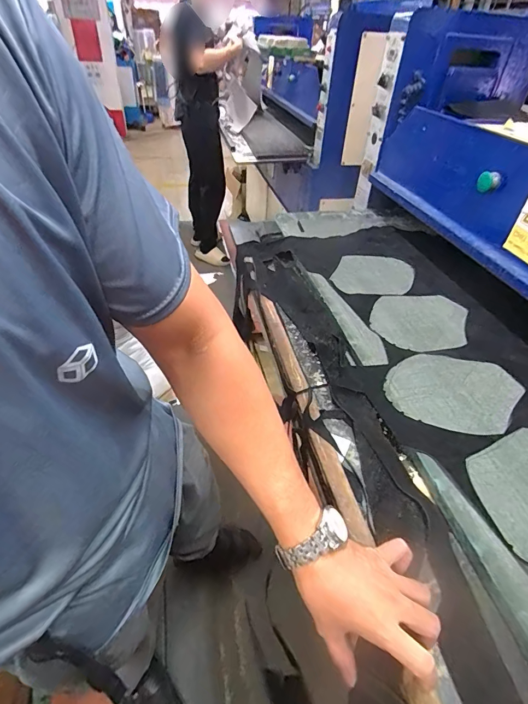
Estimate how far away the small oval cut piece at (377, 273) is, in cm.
94.0
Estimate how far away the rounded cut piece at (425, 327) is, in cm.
79.9
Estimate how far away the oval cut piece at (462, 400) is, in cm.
64.8
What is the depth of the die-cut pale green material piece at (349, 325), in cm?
82.1
